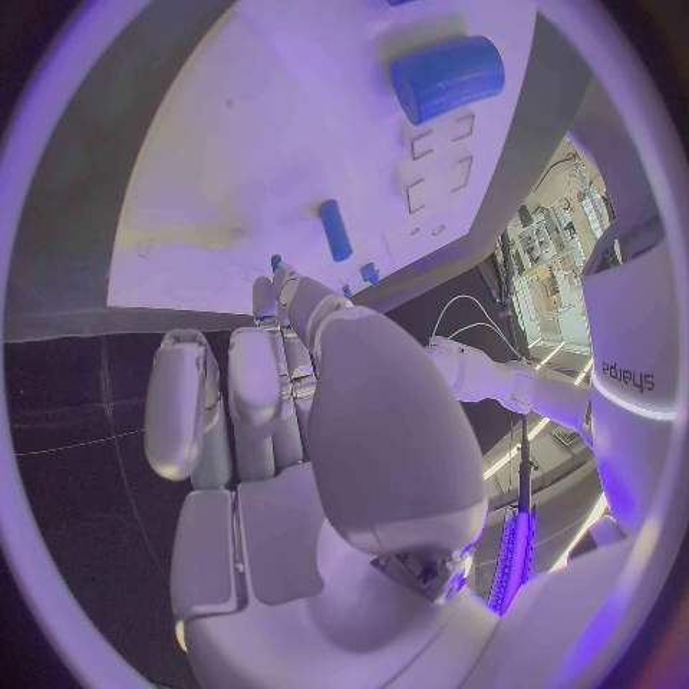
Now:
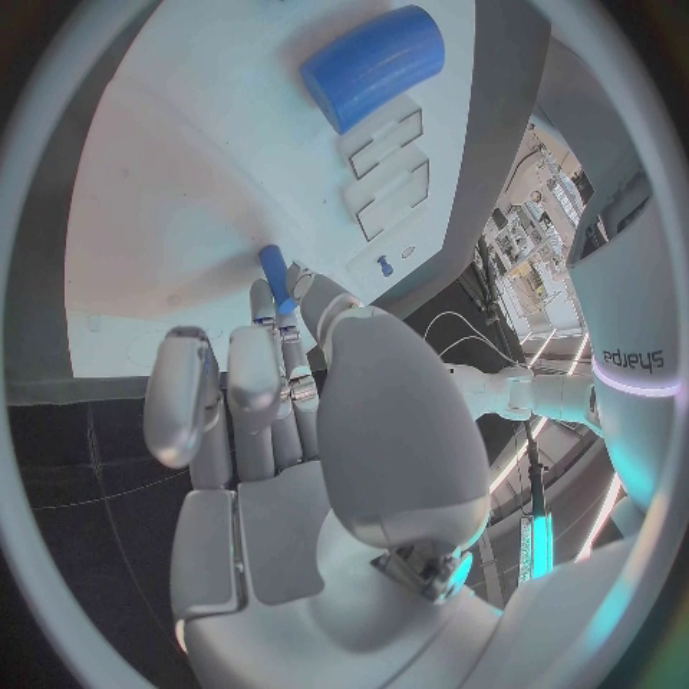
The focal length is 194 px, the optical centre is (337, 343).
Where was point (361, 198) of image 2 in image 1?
[412, 176]
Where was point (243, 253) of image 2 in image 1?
[306, 202]
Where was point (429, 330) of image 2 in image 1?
[446, 309]
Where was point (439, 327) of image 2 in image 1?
[456, 309]
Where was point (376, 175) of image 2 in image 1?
[429, 160]
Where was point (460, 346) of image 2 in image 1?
[472, 330]
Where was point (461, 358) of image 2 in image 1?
[472, 340]
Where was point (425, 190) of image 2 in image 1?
[465, 180]
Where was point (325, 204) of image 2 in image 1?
[381, 174]
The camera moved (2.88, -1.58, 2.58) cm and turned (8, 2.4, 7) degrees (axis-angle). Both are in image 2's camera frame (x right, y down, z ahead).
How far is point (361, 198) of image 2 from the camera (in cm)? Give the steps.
In image 1: (412, 176)
Lens distortion: too large to triangulate
Depth by eye ~ 12.7 cm
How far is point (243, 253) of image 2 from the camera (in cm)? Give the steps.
In image 1: (306, 202)
Lens distortion: too large to triangulate
Depth by eye ~ 13.3 cm
